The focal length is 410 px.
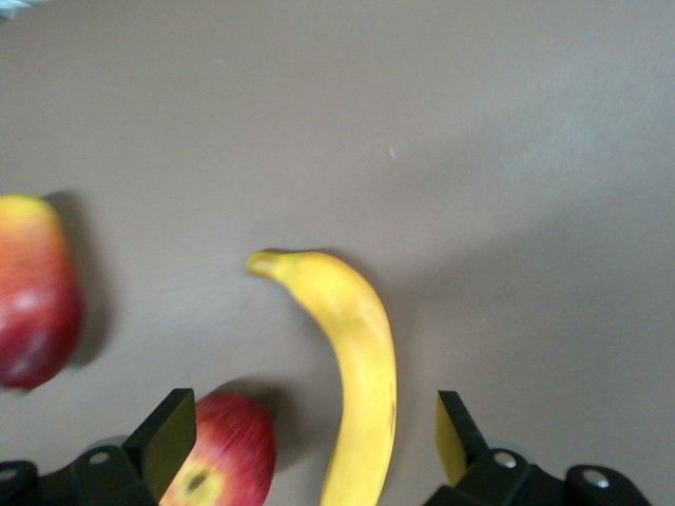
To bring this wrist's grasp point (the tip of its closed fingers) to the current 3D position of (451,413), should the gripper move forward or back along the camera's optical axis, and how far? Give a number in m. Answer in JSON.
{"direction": "back", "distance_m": 0.033}

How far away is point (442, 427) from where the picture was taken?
140 millimetres

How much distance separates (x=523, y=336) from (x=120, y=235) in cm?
27.9

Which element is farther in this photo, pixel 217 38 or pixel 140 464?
pixel 217 38

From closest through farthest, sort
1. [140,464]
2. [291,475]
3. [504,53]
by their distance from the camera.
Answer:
1. [140,464]
2. [504,53]
3. [291,475]

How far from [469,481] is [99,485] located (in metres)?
0.085

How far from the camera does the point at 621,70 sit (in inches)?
9.96

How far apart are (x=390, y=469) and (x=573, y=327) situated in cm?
15.3

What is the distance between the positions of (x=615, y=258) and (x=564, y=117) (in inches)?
3.77

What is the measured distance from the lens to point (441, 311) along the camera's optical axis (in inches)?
10.55

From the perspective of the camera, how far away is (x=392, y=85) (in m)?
0.262

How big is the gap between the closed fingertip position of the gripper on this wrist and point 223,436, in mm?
88

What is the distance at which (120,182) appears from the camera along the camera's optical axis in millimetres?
277

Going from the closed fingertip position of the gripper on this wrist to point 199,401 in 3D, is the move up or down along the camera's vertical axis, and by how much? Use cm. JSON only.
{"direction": "down", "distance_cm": 2.8}

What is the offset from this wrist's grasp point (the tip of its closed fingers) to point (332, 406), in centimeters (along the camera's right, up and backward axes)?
(0.5, -3.9, -11.2)

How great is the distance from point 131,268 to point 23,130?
0.396 ft

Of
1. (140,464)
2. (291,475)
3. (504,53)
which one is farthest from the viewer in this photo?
(291,475)

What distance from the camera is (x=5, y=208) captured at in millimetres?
240

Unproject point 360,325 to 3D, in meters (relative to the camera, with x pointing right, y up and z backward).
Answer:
(0.011, -0.039, -0.235)

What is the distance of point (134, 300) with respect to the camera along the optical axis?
0.922 ft

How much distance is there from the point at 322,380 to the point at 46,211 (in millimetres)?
208

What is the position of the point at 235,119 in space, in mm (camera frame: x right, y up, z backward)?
(-70, 91, -270)

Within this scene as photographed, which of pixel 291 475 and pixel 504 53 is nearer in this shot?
pixel 504 53

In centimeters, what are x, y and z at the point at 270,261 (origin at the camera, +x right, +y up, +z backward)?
(-4.4, -0.3, -25.7)

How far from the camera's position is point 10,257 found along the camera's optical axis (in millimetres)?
234

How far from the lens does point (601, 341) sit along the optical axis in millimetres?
262
